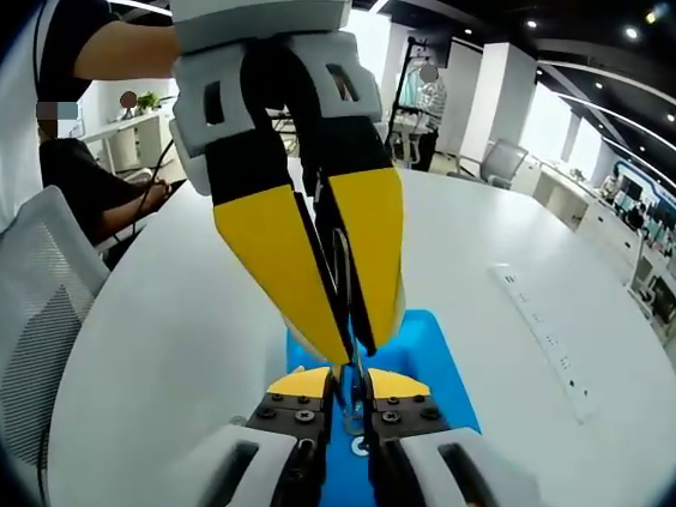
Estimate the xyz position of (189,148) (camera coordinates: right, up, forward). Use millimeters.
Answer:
(-45, 32, 63)

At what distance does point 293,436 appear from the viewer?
5.5 centimetres

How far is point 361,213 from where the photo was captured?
6.7cm

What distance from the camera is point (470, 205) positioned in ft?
1.850

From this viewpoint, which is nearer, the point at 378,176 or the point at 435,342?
the point at 378,176

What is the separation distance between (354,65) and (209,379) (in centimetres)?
23.8

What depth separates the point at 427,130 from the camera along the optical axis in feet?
6.542

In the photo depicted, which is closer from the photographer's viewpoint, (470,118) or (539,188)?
(539,188)

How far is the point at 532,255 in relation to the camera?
0.416 metres

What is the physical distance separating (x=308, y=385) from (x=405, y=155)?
2.367m

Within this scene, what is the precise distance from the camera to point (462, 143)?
374.5cm

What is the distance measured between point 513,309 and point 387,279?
0.328m

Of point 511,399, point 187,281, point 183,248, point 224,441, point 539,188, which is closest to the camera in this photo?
point 224,441

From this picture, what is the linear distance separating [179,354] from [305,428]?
0.194 meters

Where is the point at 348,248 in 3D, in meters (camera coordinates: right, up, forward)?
(0.003, 0.001, 0.066)

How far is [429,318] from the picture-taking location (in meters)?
0.202

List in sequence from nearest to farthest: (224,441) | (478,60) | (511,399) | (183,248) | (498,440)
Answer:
(224,441) → (498,440) → (511,399) → (183,248) → (478,60)

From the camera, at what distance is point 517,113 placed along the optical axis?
9.594ft

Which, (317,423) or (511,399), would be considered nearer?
(317,423)

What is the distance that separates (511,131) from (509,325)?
444.1 centimetres

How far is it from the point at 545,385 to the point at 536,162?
323.3 cm

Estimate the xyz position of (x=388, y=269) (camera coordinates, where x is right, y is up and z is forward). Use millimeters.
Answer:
(13, -4, 66)

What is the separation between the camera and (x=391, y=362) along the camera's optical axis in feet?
0.704
